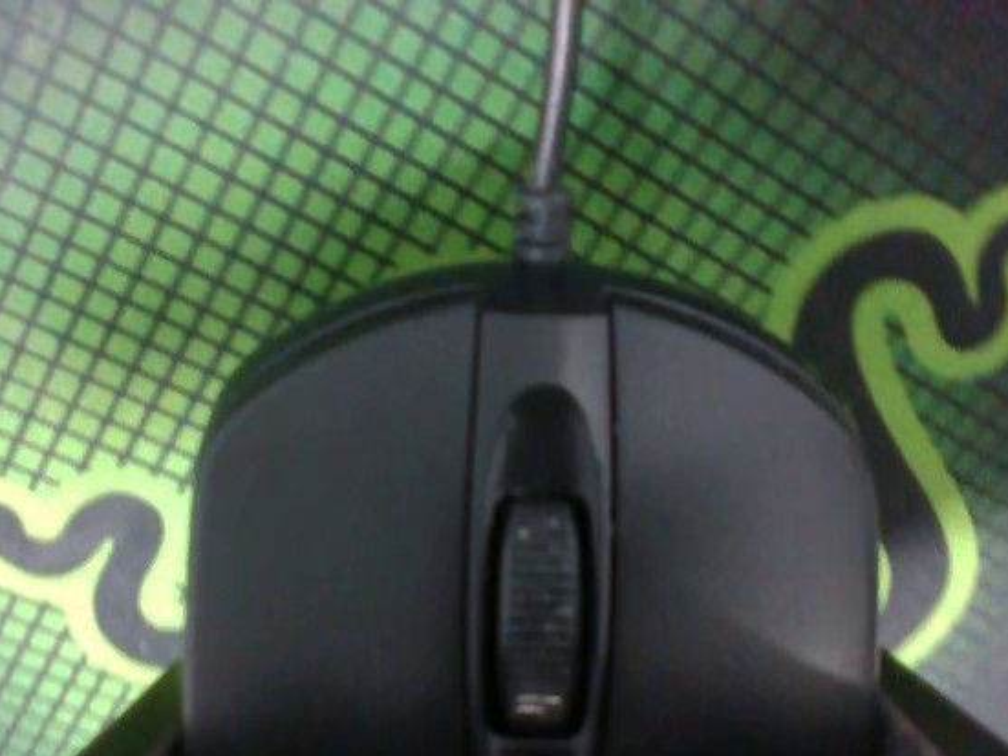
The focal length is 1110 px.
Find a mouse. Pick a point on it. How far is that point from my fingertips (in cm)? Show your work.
Where the fingertips would meet: at (506, 715), depth ≈ 12.4 cm
Mouse: at (535, 553), depth ≈ 8.3 cm
Ahead = object depth - fingertip depth = 8.3 - 12.4 = -4.1 cm
Right of the fingertips ≈ 0.1 cm
Down from the fingertips ≈ -2.2 cm
Total distance = √(ahead² + right² + down²) = √((-4.1)² + 0.1² + (-2.2)²) = 4.7 cm
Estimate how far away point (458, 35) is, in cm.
10.7
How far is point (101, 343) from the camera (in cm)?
12.1
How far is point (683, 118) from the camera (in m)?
0.112
